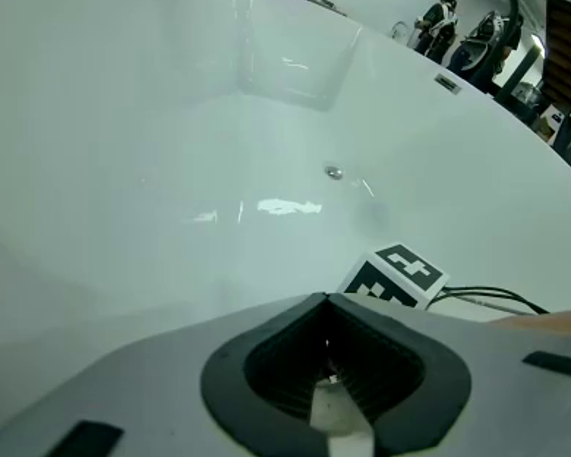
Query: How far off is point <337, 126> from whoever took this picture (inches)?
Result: 35.1 in.
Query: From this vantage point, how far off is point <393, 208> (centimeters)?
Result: 60.9 cm.
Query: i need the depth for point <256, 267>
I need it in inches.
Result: 17.3 in.
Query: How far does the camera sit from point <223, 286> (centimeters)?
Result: 40.1 cm.
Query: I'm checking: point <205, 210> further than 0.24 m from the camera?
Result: Yes.
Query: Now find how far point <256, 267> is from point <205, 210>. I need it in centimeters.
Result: 17.1 cm.
